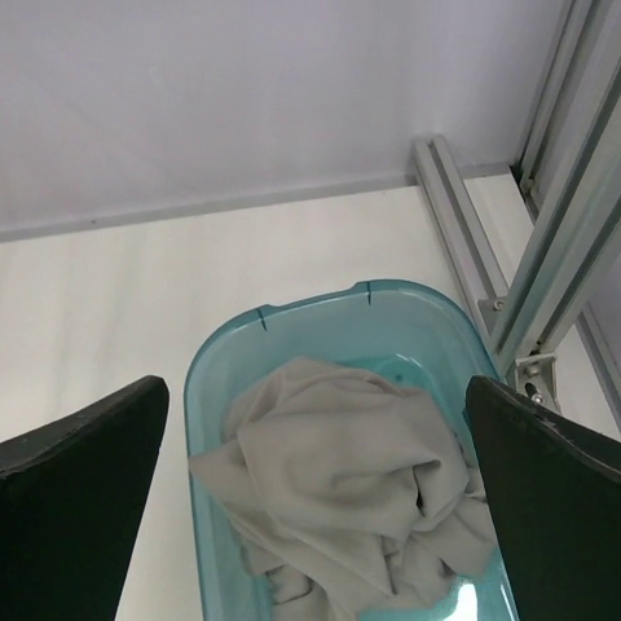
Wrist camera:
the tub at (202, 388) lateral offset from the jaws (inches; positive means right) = -4.0
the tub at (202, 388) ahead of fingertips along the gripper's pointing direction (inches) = 5.7
